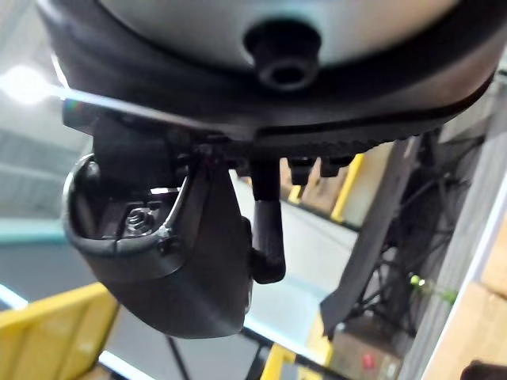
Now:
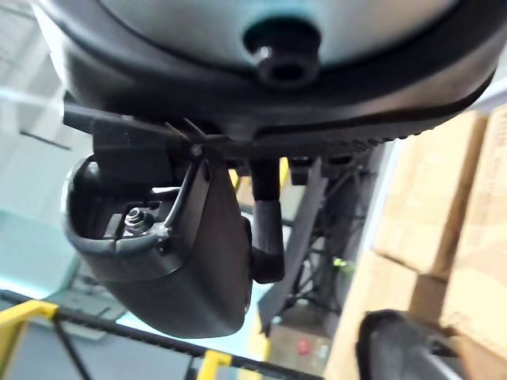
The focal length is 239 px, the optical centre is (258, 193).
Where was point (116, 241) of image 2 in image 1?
on the gripper
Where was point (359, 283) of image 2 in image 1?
[464, 323]
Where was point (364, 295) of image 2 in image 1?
[468, 336]
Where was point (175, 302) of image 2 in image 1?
on the gripper
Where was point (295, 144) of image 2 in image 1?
on the gripper
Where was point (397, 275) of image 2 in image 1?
out of view
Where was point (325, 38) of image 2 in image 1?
on the gripper
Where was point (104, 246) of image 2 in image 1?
on the gripper
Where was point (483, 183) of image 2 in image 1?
out of view
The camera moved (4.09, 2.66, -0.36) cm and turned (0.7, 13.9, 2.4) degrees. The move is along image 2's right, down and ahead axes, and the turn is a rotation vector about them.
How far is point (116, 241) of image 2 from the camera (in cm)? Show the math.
Match in image 1: it moves with the camera, so can't triangulate
Estimated depth ≈ 5.2 cm
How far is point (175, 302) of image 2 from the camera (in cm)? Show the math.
Match in image 1: it moves with the camera, so can't triangulate
Estimated depth ≈ 6.1 cm
